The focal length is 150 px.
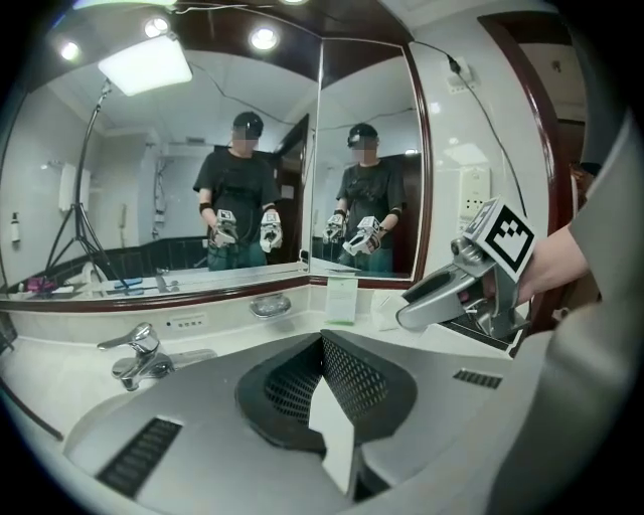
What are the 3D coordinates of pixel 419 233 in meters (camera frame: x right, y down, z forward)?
(0.324, -0.071, 0.438)

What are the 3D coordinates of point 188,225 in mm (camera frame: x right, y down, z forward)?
(-1899, -434, 1778)

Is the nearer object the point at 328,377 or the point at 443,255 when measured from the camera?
the point at 328,377

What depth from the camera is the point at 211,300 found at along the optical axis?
1.078ft

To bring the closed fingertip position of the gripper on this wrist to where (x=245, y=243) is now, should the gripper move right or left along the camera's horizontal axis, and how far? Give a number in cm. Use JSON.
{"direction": "left", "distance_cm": 50.5}

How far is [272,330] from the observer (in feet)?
1.32

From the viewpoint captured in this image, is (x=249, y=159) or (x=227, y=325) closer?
(x=227, y=325)

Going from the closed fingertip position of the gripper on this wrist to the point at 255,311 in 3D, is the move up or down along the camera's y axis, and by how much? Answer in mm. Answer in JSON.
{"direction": "down", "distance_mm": 87}

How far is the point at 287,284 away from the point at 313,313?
0.15 meters

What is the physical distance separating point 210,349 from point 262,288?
0.21 meters

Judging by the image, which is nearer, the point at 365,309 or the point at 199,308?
the point at 199,308

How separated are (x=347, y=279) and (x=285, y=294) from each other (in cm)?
19.7

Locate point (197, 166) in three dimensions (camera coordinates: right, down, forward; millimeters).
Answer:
(-1707, -1255, 1600)

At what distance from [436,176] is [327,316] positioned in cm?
57.2

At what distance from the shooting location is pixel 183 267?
1.87m

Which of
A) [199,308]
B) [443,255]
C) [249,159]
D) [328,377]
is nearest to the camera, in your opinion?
[328,377]

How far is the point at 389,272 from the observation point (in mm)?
470

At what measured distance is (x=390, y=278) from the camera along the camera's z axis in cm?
46.7

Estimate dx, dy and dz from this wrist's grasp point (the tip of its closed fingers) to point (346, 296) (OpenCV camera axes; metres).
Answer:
(0.075, 0.071, 0.339)

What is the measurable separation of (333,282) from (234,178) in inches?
34.33

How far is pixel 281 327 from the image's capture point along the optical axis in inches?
16.50

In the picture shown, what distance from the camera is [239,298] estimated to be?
14.61 inches

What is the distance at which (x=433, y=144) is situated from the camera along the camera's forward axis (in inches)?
14.45

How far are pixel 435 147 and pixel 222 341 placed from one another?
869 mm

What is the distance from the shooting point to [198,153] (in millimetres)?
1535

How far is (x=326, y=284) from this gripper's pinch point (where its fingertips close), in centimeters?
37.3

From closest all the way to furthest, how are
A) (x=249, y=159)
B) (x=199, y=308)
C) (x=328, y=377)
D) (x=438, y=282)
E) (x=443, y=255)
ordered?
(x=328, y=377)
(x=438, y=282)
(x=199, y=308)
(x=443, y=255)
(x=249, y=159)
